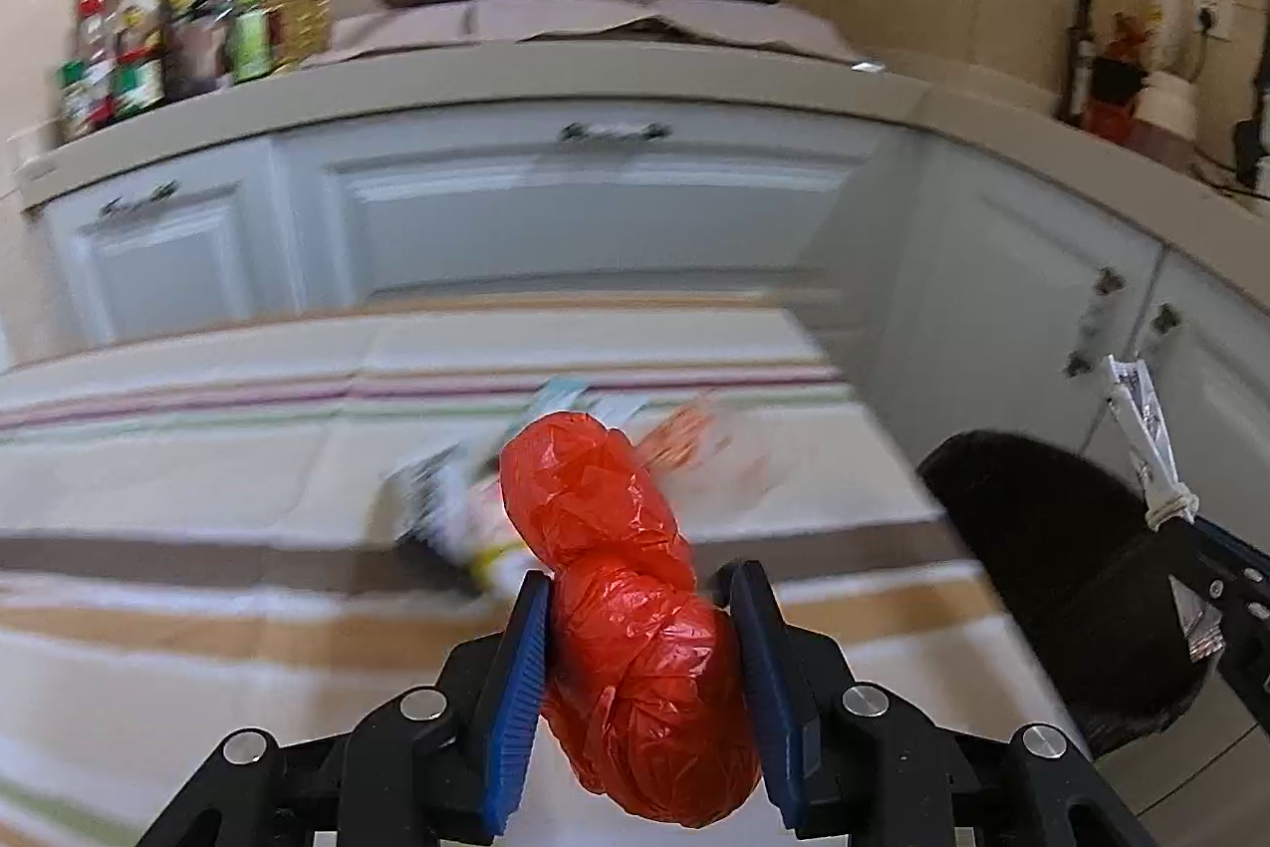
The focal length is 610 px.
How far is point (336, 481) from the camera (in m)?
0.265
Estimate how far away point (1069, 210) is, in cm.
48.0
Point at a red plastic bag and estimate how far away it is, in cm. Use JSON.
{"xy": [646, 713], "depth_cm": 9.3}
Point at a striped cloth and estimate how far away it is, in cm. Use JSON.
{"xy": [137, 556], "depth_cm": 21.1}
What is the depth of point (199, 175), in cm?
52.5
